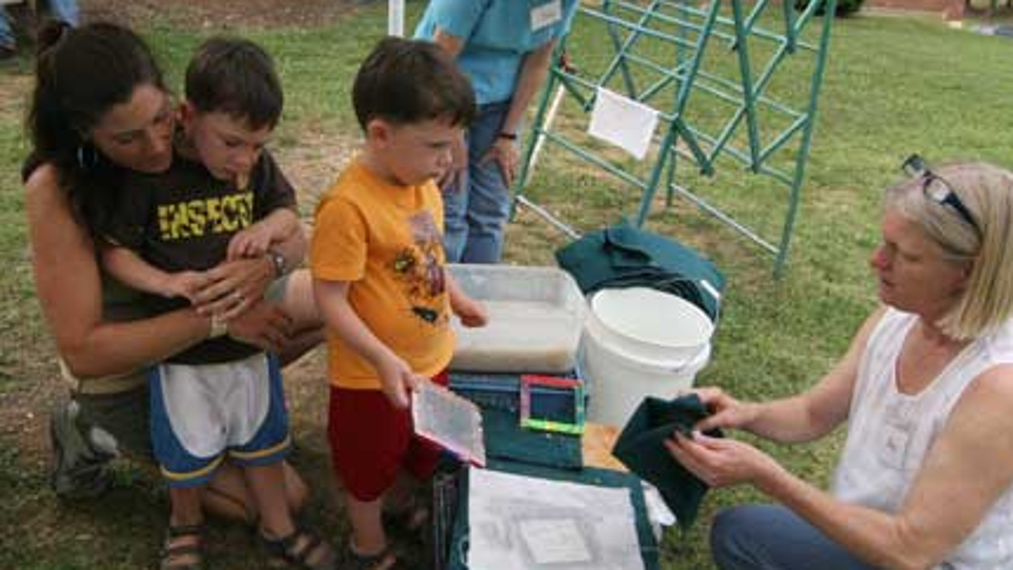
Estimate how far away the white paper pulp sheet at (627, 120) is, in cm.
343.9
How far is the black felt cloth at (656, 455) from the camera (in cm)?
177.1
